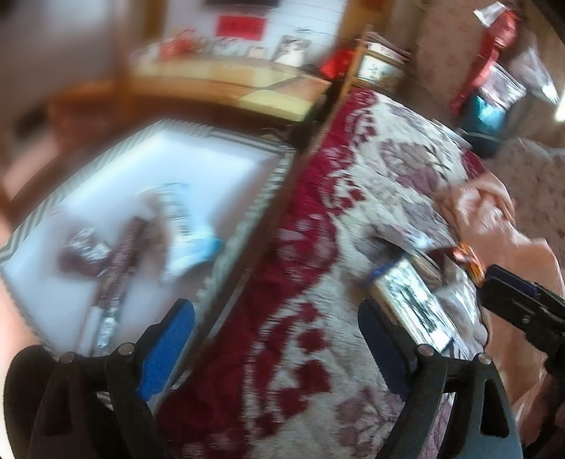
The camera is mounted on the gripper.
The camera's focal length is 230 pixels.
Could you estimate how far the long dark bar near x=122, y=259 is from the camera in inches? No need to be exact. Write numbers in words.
six inches

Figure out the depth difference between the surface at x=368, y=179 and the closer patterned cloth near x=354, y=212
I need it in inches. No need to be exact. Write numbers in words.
three inches

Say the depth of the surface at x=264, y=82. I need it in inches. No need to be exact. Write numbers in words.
twenty-eight inches

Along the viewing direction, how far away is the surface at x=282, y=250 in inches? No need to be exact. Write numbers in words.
ten inches

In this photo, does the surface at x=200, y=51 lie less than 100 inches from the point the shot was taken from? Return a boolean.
true

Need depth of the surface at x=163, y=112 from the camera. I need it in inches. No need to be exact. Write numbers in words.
twenty-four inches

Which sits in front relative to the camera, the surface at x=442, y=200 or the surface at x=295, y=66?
the surface at x=442, y=200

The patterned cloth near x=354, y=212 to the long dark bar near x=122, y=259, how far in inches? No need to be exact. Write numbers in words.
eleven inches

